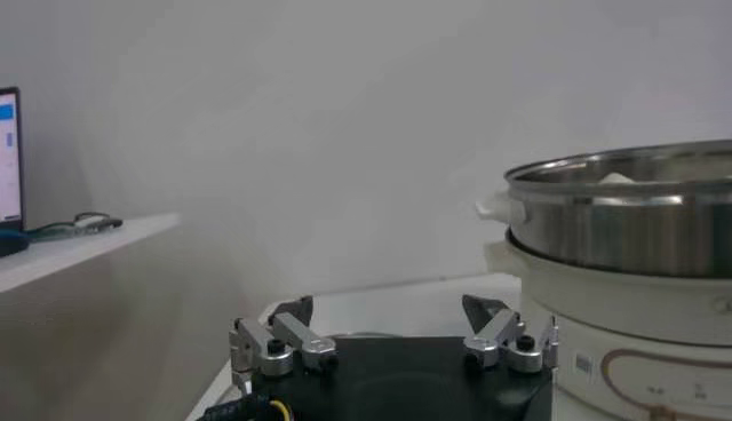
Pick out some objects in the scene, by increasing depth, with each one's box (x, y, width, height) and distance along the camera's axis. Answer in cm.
stainless steel steamer pot: [478, 140, 254, 139]; 26.5 cm
white electric cooker: [478, 141, 254, 280]; 28.2 cm
laptop: [0, 87, 24, 144]; 60.4 cm

